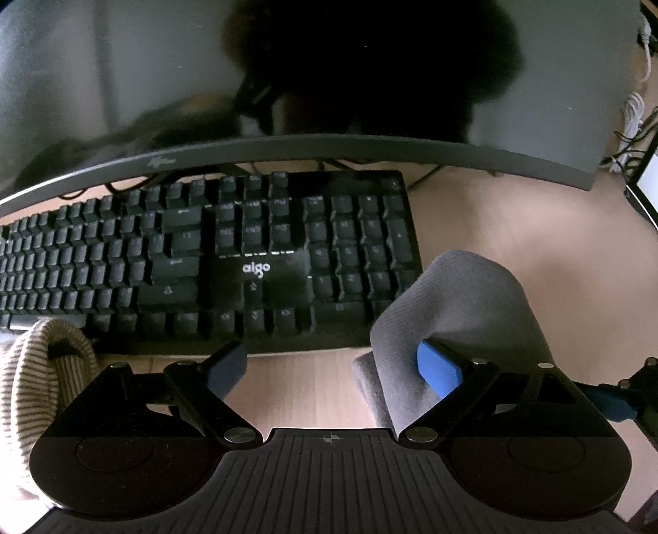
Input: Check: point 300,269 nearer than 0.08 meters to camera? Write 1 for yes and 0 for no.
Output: 0
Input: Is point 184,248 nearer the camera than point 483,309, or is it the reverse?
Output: point 483,309
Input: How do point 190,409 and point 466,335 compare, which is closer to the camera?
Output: point 190,409
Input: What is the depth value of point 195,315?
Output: 0.178 meters
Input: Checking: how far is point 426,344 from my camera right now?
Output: 0.131 meters
